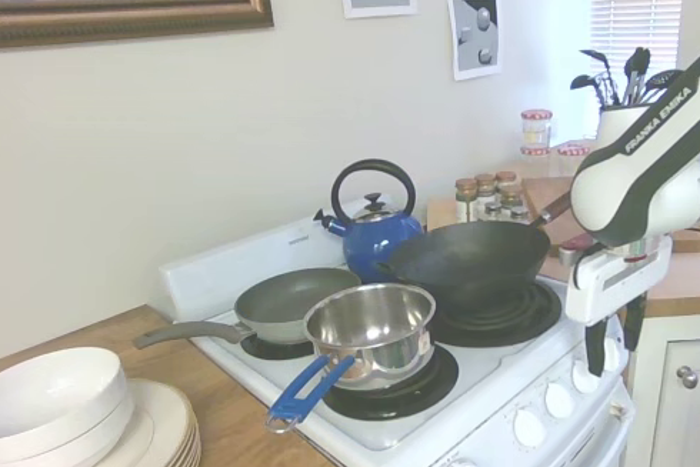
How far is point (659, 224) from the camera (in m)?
0.558
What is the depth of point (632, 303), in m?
0.773
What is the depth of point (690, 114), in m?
0.462
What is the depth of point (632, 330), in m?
0.784
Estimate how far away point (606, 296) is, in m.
0.690
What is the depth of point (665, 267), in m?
0.777
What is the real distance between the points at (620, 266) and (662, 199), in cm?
17.3
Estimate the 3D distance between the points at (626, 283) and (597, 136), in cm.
19.2
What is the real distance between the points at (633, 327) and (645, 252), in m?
0.149
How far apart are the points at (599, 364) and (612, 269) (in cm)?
14.7
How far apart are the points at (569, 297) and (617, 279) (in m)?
0.072
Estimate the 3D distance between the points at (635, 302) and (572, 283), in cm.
14.6
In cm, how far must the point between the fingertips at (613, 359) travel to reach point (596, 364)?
4.2
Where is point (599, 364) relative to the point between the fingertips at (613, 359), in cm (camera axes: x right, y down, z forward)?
-3.0, 0.1, -3.1
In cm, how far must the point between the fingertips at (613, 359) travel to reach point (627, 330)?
4.6
